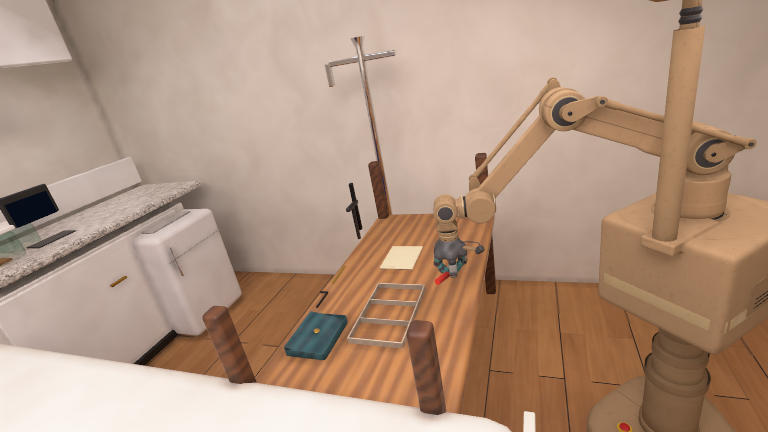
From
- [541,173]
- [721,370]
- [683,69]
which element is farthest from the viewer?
[541,173]

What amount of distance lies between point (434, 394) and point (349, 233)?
7.410ft

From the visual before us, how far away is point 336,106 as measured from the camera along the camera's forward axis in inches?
103.38

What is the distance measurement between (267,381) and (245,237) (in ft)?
7.989

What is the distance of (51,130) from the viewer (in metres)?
2.948

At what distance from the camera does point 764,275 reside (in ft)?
3.156

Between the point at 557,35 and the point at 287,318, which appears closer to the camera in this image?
the point at 557,35

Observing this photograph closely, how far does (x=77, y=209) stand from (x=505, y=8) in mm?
3367

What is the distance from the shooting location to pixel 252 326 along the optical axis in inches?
110.26

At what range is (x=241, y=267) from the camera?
3575mm

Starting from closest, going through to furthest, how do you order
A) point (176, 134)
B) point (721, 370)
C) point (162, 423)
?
point (162, 423) → point (721, 370) → point (176, 134)

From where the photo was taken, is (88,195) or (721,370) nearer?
(721,370)

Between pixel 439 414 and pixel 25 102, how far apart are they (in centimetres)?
351.2

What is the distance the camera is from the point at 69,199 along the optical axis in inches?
109.53

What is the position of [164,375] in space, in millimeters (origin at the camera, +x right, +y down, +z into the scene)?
(-610, 443, 1103)

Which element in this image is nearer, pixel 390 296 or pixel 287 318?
pixel 390 296

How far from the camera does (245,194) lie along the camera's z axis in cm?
319.5

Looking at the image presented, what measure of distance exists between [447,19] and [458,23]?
0.215ft

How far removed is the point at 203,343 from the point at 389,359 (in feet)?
6.796

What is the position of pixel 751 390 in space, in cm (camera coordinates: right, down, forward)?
(160.7, 76.3, 173.6)

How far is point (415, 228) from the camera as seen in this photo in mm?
1888

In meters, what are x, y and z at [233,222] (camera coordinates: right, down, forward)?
(-1.277, 0.055, 3.368)

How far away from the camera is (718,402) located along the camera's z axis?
171.2 centimetres
